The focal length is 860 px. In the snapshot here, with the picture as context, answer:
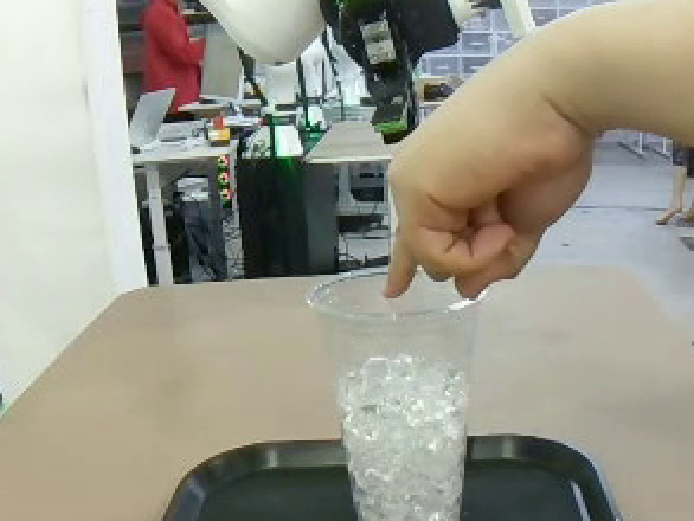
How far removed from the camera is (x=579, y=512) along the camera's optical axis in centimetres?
45.6

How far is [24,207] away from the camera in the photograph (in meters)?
1.878

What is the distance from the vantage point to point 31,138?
6.036ft

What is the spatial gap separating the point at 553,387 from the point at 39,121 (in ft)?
4.989

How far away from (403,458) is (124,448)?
0.879 feet

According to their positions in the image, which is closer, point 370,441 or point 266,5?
point 370,441

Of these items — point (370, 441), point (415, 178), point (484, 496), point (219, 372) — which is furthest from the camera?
point (219, 372)

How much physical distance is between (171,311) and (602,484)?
0.554 metres

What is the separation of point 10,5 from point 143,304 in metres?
1.149

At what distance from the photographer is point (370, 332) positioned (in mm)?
398

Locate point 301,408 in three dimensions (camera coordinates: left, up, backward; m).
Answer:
(0.034, -0.109, -0.634)

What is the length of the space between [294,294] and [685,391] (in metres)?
0.443

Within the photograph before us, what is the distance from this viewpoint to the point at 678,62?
0.937 ft

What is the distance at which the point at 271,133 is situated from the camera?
9.958 ft

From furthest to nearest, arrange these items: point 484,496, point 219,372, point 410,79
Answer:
point 219,372 → point 410,79 → point 484,496

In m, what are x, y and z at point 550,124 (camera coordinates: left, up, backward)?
(-0.080, 0.055, -0.336)

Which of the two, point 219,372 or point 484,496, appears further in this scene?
point 219,372

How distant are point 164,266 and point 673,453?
2748 millimetres

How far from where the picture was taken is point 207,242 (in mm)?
3647

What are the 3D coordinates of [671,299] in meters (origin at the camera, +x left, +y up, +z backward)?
(-1.377, -0.148, -3.497)

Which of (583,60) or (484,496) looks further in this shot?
(484,496)

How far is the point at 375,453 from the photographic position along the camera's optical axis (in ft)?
1.351

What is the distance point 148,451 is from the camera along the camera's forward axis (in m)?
0.587
